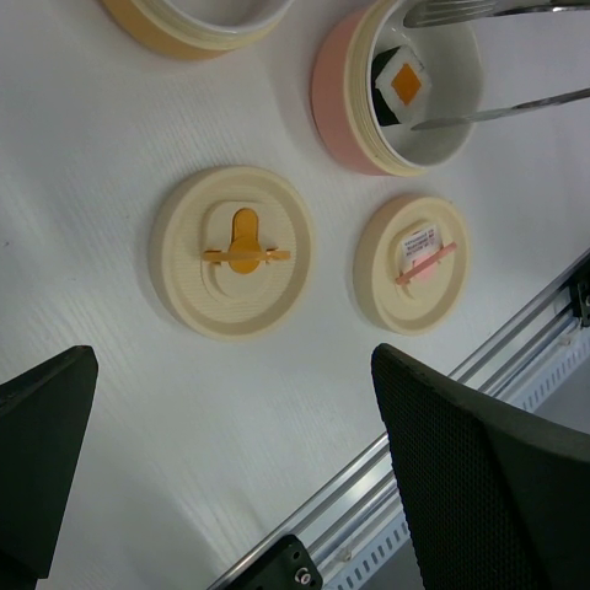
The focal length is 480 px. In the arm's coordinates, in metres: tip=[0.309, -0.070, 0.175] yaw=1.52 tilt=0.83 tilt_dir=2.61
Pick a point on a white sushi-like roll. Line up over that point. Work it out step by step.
White sushi-like roll: pixel (401, 80)
Going straight down, the gripper lands at: (112, 289)
Gap right in the image ≈ 0.191 m
Gap up in the image ≈ 0.134 m
Image right, in the arm's axes = (cos(yaw), sin(yaw)) = (cos(1.52), sin(1.52)) = (0.051, 0.999)
Image up, in the arm's axes = (-sin(yaw), cos(yaw)) = (-0.999, 0.051)
Move = gap right × image right + gap up × image up = 0.191 × (0.051, 0.999) + 0.134 × (-0.999, 0.051) = (-0.124, 0.198) m
New position = tip + move = (0.309, -0.070) + (-0.124, 0.198) = (0.185, 0.128) m
Distance to move = √((-0.124)² + 0.198²) = 0.234 m
Lined up already (within 0.02 m)? 0.234 ≥ 0.02, so no
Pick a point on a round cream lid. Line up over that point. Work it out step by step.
Round cream lid: pixel (232, 236)
Going straight down, the gripper lands at: (112, 289)
Gap right in the image ≈ 0.075 m
Gap up in the image ≈ 0.031 m
Image right, in the arm's axes = (cos(yaw), sin(yaw)) = (cos(1.52), sin(1.52)) = (0.051, 0.999)
Image up, in the arm's axes = (-sin(yaw), cos(yaw)) = (-0.999, 0.051)
Move = gap right × image right + gap up × image up = 0.075 × (0.051, 0.999) + 0.031 × (-0.999, 0.051) = (-0.027, 0.077) m
New position = tip + move = (0.309, -0.070) + (-0.027, 0.077) = (0.282, 0.007) m
Distance to move = √((-0.027)² + 0.077²) = 0.082 m
Lined up already (within 0.02 m)? 0.082 ≥ 0.02, so no
